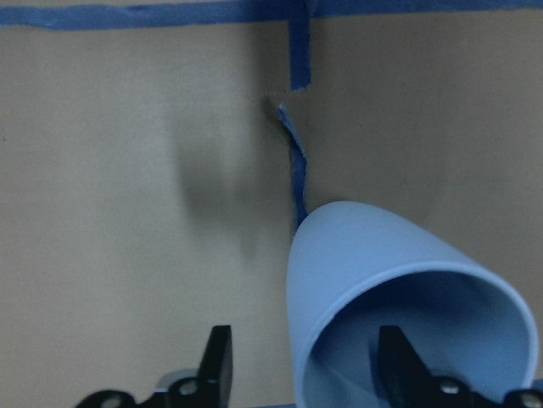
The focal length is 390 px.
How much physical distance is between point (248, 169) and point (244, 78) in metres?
0.04

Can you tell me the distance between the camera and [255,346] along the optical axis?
0.24 metres

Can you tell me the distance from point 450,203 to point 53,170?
0.21 metres

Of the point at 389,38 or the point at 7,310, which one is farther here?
the point at 7,310

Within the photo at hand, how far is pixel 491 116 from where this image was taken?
209 mm

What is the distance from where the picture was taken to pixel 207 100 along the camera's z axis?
0.638 ft

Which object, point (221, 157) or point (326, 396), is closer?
point (326, 396)

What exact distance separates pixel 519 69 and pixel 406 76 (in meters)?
0.06

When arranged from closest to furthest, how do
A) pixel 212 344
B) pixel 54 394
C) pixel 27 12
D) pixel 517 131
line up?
pixel 212 344 → pixel 27 12 → pixel 517 131 → pixel 54 394

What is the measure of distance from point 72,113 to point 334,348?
6.56 inches

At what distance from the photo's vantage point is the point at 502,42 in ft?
0.65

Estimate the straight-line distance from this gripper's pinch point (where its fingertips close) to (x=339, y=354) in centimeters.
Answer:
2.5

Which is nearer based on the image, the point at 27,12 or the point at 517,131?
the point at 27,12

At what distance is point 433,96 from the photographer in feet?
0.67

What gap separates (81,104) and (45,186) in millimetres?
47

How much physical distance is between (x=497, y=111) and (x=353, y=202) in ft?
0.30

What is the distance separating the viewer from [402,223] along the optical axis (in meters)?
0.18

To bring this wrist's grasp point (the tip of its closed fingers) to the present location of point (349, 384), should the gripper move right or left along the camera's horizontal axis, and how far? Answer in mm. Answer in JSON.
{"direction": "right", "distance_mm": 19}

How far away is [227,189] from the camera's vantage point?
0.21 m

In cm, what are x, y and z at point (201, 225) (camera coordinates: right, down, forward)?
(-3.9, 1.1, 21.4)

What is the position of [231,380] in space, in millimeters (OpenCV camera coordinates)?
(-17, 70, 159)

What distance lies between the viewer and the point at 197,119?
0.645 feet

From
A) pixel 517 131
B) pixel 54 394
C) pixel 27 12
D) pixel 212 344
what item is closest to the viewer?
pixel 212 344

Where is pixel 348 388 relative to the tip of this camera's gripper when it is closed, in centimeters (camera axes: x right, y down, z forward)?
(1.8, 1.7, 0.1)

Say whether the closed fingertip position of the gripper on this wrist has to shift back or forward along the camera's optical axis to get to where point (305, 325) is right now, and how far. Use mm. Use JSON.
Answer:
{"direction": "back", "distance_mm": 37}

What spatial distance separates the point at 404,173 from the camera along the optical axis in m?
0.21

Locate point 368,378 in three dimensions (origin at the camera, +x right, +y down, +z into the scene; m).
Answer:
(0.040, 0.074, 0.168)
